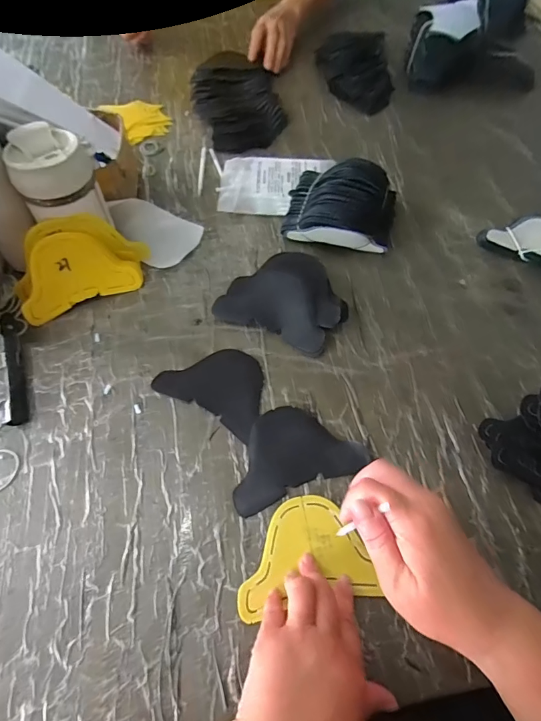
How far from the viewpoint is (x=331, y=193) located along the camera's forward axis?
48.8 centimetres

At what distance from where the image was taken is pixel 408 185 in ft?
2.021

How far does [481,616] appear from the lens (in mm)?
251

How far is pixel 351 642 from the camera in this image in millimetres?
304

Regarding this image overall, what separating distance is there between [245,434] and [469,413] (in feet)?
0.799

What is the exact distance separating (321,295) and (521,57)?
649 millimetres

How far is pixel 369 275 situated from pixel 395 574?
1.236 ft

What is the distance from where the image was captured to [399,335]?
491mm

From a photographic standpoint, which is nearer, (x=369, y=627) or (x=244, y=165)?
(x=369, y=627)

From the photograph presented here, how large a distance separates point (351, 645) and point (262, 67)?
0.860 meters

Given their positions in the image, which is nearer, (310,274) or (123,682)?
(123,682)

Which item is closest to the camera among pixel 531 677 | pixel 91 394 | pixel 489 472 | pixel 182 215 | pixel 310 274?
pixel 531 677

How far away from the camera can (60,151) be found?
16.08 inches

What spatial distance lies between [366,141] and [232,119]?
0.222 m

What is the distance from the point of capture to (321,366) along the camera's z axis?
46.9cm

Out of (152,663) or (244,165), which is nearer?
(152,663)

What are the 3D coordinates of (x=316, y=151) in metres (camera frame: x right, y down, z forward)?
(0.074, -0.338, 0.660)

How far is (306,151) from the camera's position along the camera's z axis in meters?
0.661

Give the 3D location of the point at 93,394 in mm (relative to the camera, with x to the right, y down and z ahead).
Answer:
(-196, 37, 450)

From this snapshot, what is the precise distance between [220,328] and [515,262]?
1.308ft

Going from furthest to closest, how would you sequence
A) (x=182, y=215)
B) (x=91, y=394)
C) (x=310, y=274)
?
(x=182, y=215), (x=310, y=274), (x=91, y=394)

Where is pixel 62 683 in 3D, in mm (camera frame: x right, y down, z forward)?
(-165, 256, 323)

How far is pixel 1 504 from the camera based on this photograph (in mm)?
391
